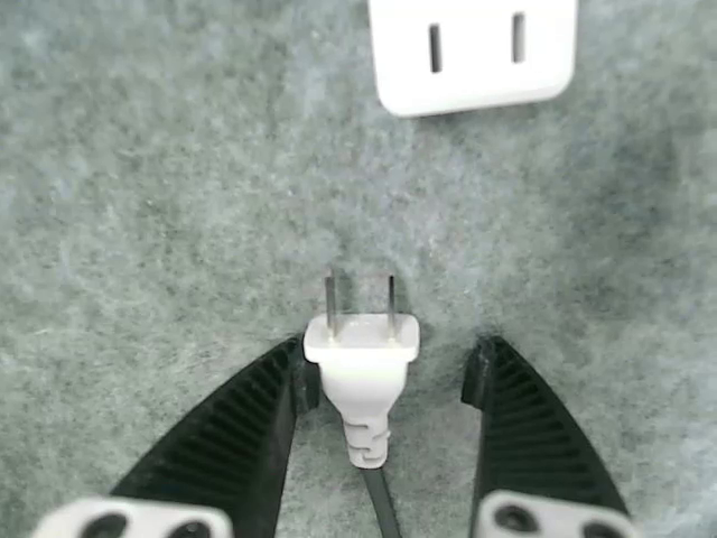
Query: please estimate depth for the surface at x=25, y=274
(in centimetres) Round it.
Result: 11 cm
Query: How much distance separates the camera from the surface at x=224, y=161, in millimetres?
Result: 95 mm
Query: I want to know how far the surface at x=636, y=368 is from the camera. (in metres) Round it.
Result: 0.12 m
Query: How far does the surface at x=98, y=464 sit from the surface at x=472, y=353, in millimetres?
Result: 98 mm
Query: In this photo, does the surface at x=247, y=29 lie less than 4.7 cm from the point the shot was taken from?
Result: no
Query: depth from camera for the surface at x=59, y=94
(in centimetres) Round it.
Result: 9 cm
